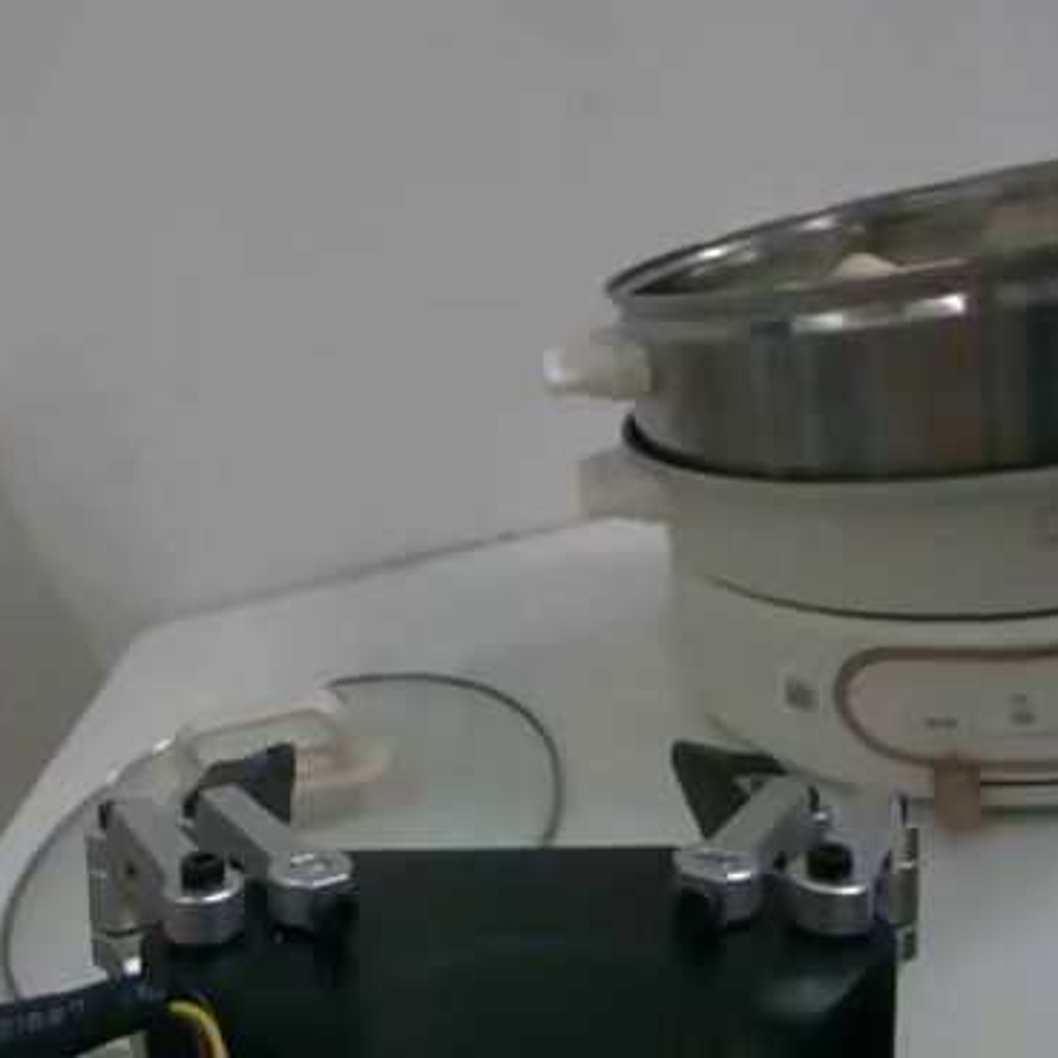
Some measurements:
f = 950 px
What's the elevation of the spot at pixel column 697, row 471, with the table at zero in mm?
Approximately 146 mm
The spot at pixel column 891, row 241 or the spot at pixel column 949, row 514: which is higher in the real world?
The spot at pixel column 891, row 241
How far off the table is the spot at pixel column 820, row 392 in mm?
Approximately 179 mm
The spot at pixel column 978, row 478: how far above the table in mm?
Approximately 146 mm
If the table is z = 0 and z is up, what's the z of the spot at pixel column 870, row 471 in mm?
Approximately 149 mm
